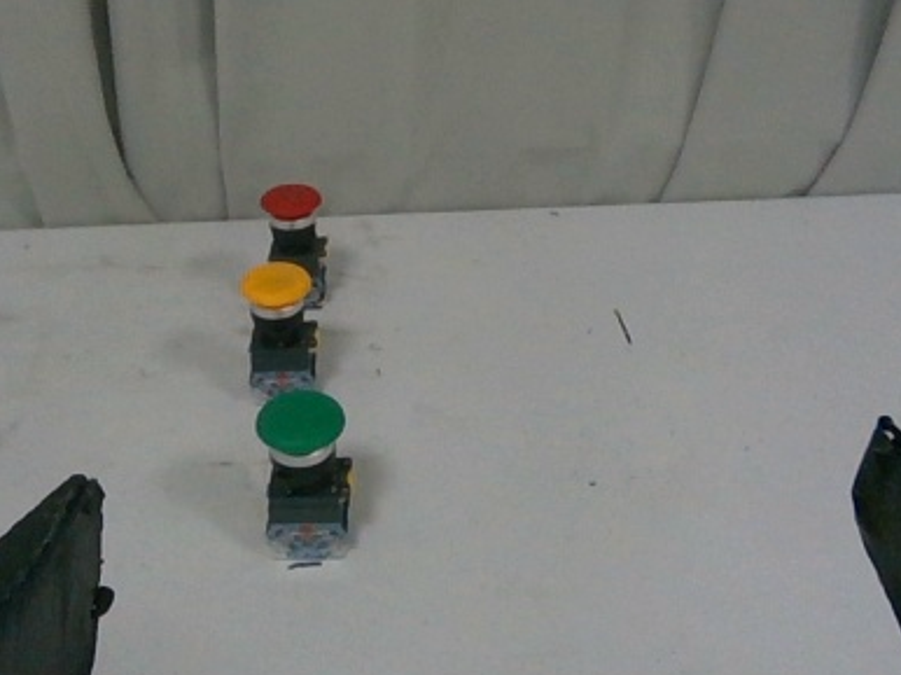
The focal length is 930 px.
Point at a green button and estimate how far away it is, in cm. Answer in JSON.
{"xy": [299, 423], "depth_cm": 39.3}
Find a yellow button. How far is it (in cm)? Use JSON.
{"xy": [271, 283], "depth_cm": 49.0}
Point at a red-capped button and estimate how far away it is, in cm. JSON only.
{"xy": [288, 202], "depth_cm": 57.5}
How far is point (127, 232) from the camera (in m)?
0.699
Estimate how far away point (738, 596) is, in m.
0.403
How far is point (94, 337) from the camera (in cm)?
58.3
